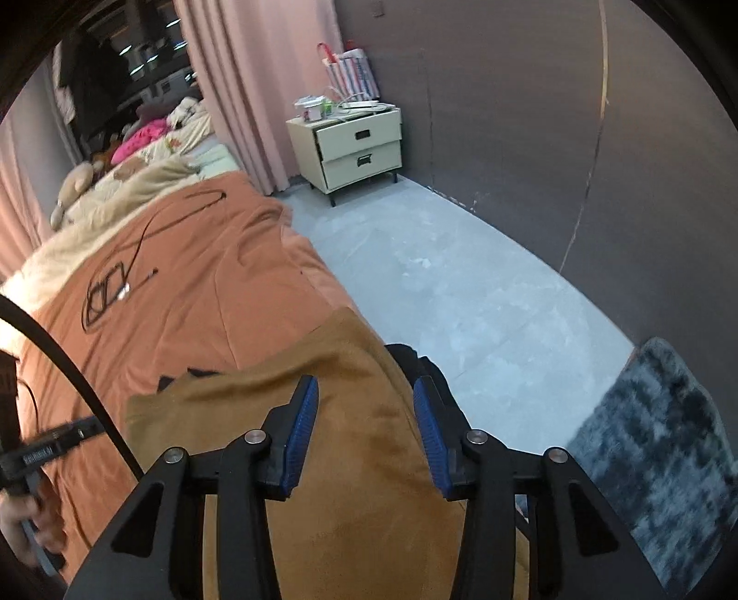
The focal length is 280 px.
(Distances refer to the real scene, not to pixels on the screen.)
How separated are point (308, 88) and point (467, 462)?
5.818 ft

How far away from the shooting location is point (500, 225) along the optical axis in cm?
118.3

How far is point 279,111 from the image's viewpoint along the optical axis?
50.07 inches

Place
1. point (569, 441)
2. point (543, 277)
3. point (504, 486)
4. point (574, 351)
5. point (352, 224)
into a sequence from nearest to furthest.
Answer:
point (504, 486)
point (569, 441)
point (574, 351)
point (543, 277)
point (352, 224)

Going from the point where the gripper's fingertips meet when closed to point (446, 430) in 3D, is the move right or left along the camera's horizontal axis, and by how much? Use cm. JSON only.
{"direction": "right", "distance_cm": 2.2}

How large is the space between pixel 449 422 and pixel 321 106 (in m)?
1.528

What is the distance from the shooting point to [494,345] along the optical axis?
0.774m

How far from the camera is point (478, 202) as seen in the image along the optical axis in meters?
1.231

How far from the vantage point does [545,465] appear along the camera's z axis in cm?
6.2

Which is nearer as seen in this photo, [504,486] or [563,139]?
[504,486]

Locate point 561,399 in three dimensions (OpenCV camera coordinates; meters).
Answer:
(0.505, 0.228, 0.627)

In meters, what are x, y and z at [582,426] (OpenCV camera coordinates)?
(0.550, 0.292, 0.563)

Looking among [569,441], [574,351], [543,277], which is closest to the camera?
[569,441]

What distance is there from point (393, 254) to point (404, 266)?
8.2cm

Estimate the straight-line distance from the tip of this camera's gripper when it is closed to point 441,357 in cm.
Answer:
68.9

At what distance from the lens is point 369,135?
1279mm

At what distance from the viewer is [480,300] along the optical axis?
35.01 inches

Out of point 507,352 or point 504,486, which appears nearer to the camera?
point 504,486

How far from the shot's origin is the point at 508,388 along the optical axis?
68.6 cm

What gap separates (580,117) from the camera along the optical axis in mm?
584

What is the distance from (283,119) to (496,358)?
1.551 m

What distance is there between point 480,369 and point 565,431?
0.968ft

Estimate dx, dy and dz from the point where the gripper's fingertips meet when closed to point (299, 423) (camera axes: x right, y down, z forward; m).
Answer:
(-0.023, -0.002, -0.043)

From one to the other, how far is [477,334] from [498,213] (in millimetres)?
665

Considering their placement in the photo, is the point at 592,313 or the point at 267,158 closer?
the point at 592,313

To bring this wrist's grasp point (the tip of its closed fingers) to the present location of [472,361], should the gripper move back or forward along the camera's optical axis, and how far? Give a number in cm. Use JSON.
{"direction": "forward", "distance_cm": 62.9}

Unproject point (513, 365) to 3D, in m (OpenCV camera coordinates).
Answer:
(0.394, 0.143, 0.723)
